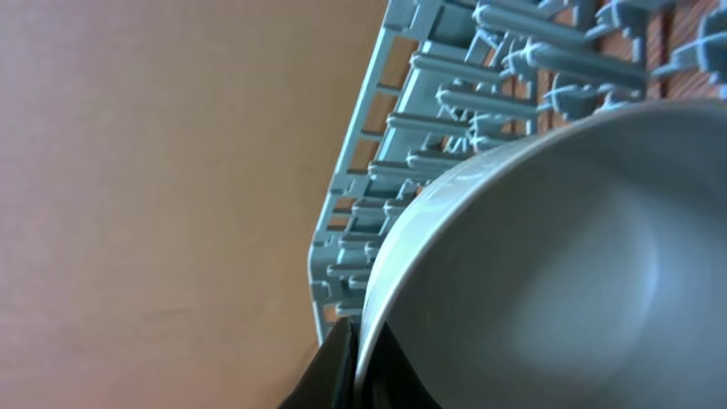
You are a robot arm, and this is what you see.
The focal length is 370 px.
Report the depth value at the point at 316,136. 453 millimetres
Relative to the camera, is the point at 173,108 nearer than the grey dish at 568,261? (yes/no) no
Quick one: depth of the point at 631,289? 117 millimetres
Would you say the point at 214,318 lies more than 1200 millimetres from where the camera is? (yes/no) no
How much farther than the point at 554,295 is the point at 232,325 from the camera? 578 millimetres
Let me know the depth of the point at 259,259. 584 millimetres
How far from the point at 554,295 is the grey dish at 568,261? 13 millimetres
